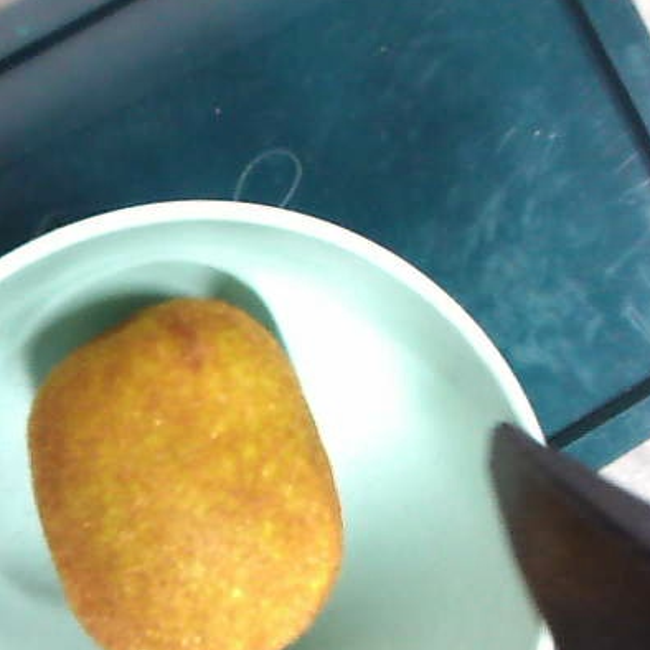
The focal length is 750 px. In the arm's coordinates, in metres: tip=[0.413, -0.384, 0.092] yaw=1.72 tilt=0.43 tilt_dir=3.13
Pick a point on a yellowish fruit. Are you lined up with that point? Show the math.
Yellowish fruit: pixel (185, 477)
Spot straight below the gripper: (222, 436)
Gap right in the image ≈ -0.006 m
Gap up in the image ≈ -0.007 m
Image right, in the arm's axes = (cos(yaw), sin(yaw)) = (cos(1.72), sin(1.72)) = (-0.149, 0.989)
Image up, in the arm's axes = (-sin(yaw), cos(yaw)) = (-0.989, -0.149)
Move = gap right × image right + gap up × image up = -0.006 × (-0.149, 0.989) + (-0.007) × (-0.989, -0.149) = (0.008, -0.005) m
Target = tip + move = (0.413, -0.384) + (0.008, -0.005) = (0.421, -0.389) m
Distance to move = √(0.008² + (-0.005)²) = 0.009 m
Lined up (within 0.02 m)? 0.009 < 0.02, so yes
